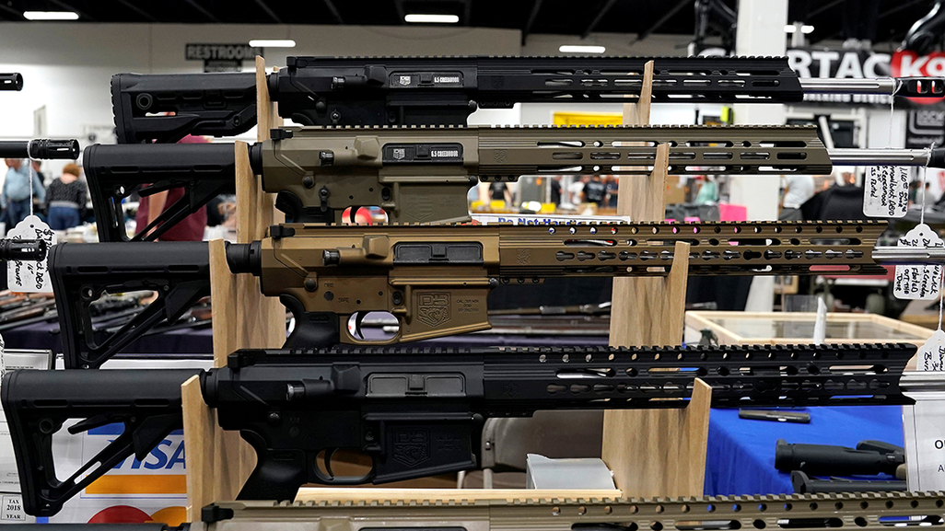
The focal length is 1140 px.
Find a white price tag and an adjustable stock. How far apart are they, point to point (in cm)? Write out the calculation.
White price tag: at (918, 273), depth ≈ 132.1 cm
Adjustable stock: at (121, 278), depth ≈ 111.3 cm
Gap in the image plane ≈ 84.5 cm
Depth gap = 132.1 - 111.3 = 20.8 cm
Distance = √(gap in the image plane² + depth gap²) = √(84.5² + 20.8²) = 87.0 cm
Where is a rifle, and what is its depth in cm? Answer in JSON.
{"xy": [440, 268], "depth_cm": 117.5}
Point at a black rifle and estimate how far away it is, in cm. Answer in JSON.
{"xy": [437, 89], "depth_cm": 124.0}
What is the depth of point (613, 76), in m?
1.240
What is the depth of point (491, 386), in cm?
107.1
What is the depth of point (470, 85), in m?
1.245
